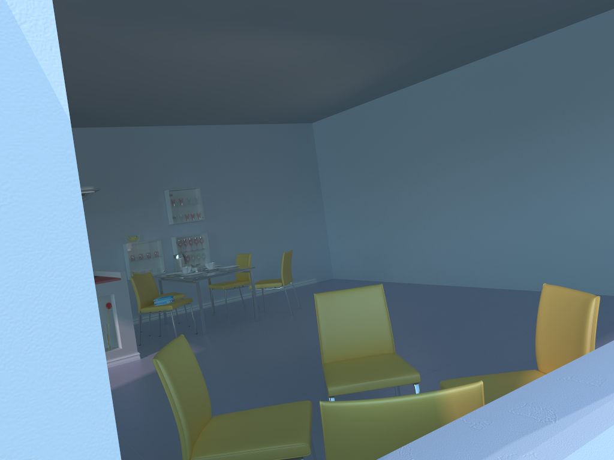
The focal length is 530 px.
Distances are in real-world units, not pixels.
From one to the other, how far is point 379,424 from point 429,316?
393 cm

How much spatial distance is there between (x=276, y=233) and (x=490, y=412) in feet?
23.2

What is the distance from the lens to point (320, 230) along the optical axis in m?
8.41

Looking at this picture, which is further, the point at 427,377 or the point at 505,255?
the point at 505,255

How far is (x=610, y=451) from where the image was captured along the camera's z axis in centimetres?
80

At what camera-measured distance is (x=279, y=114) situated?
24.2ft

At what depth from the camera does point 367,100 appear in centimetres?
724

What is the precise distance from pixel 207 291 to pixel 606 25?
5.46m

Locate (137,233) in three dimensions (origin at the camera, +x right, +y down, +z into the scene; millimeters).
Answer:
(-2163, 42, 6789)

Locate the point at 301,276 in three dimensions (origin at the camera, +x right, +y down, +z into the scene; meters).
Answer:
(-0.09, 0.71, 8.16)

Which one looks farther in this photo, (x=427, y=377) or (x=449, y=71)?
(x=449, y=71)

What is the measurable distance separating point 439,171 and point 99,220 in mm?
4162

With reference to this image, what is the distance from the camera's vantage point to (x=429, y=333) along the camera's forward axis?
4.28m

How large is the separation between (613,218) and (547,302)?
125 inches

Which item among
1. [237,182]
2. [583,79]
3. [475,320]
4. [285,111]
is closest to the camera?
[475,320]

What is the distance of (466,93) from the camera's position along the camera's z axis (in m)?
5.95

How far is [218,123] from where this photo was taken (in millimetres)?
7366

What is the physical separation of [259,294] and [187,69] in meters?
3.86

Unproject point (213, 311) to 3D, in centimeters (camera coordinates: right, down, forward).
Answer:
(-116, 100, 656)

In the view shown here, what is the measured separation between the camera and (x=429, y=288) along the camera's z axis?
635 centimetres

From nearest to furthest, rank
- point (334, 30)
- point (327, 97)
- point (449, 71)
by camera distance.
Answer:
point (334, 30) → point (449, 71) → point (327, 97)

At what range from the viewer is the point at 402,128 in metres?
6.77

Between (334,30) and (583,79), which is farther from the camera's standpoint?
(583,79)
